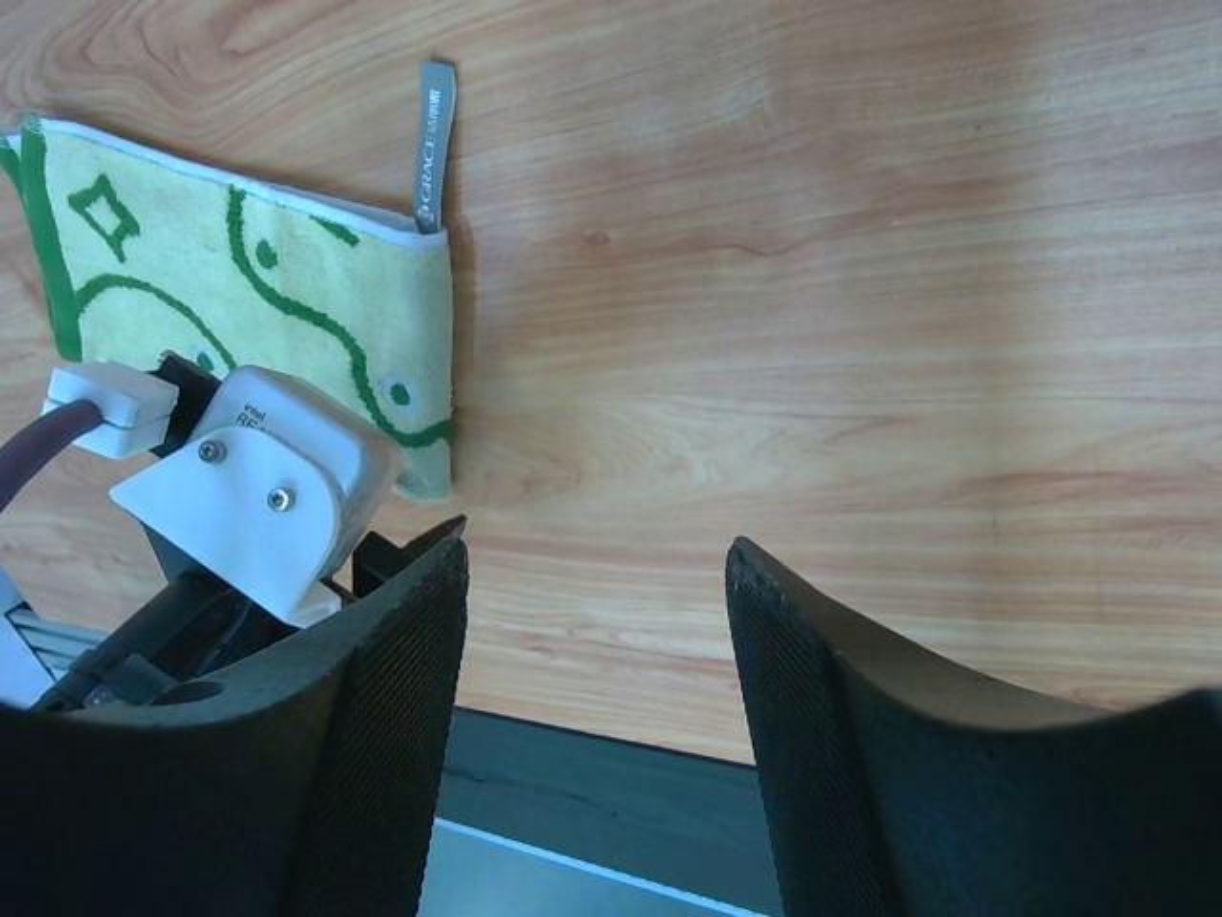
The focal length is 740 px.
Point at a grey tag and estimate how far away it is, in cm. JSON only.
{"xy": [440, 85], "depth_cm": 24.9}
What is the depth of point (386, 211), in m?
0.28
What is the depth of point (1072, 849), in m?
0.05
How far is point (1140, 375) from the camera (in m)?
0.20
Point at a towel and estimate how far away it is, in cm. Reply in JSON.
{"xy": [201, 262], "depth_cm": 31.7}
